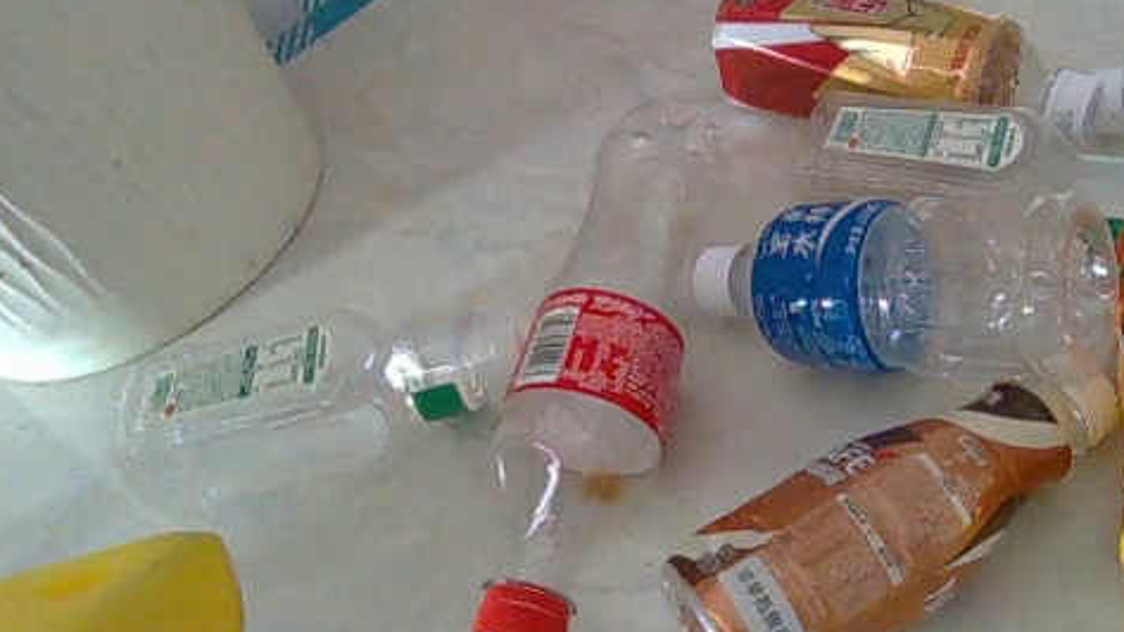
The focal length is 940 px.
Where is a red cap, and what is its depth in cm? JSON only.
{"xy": [523, 618], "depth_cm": 29.4}
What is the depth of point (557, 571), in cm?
34.6
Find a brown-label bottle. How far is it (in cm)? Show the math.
Position in the image: (830, 564)
Endpoints: (820, 460), (933, 610)
Size in the image = sqrt((933 - 820)**2 + (610 - 460)**2) = 188 px
Real size ~ 5.5 cm
Distance from the camera = focal length * real size / size in the image = 940 * 5.5 / 188 = 27.5 cm
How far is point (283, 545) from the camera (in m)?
0.380
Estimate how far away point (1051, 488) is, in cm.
32.8
